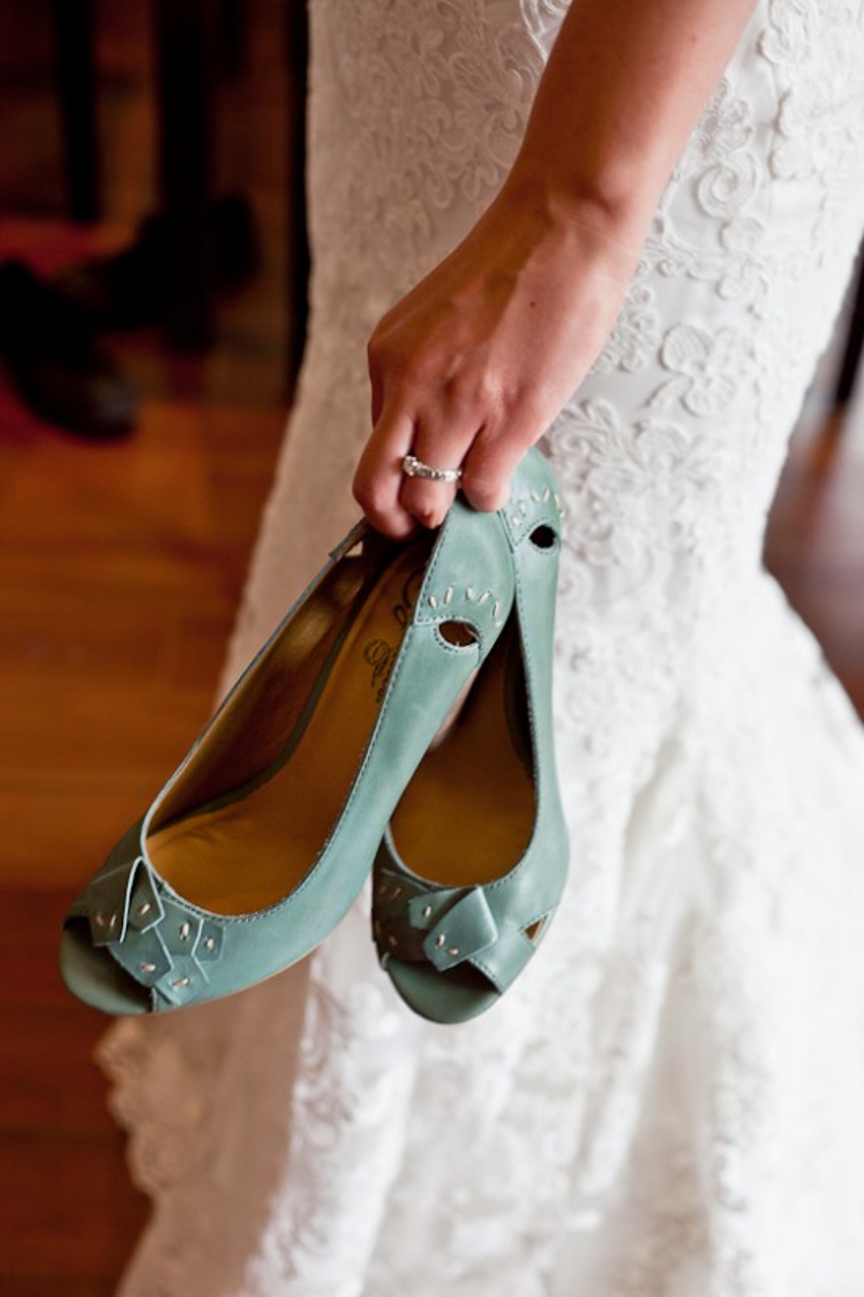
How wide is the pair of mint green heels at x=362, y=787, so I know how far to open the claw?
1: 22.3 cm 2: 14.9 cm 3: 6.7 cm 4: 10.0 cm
2
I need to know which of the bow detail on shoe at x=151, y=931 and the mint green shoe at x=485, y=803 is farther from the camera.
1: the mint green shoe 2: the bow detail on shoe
1
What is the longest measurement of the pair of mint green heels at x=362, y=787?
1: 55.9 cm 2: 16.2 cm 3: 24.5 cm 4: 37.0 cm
3
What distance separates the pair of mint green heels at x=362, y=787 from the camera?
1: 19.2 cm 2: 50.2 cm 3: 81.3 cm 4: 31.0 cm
3
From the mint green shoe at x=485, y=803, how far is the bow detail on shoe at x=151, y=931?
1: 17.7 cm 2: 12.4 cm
1
